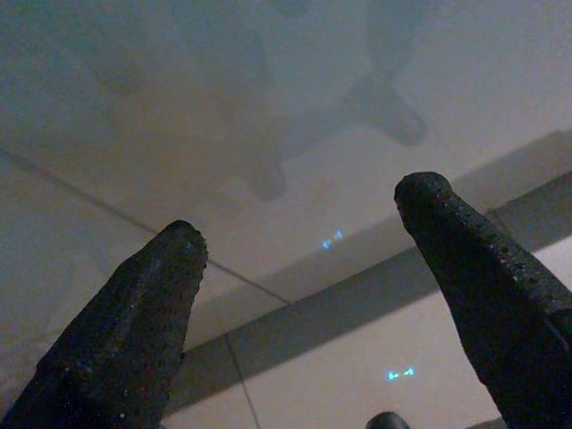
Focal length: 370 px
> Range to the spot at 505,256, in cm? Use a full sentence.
The distance from the camera to the spot at 505,256 is 7 cm.
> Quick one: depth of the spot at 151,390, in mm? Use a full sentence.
The z-distance from the camera to the spot at 151,390 is 69 mm.
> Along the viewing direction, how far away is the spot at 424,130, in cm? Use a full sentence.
The camera is separated from the spot at 424,130 by 20 cm.
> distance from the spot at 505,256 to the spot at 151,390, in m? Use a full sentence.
Going straight from the spot at 505,256 to the spot at 151,390 covers 0.07 m.
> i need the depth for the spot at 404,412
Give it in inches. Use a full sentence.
The camera sees the spot at 404,412 at a depth of 23 in.
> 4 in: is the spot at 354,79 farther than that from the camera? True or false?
true
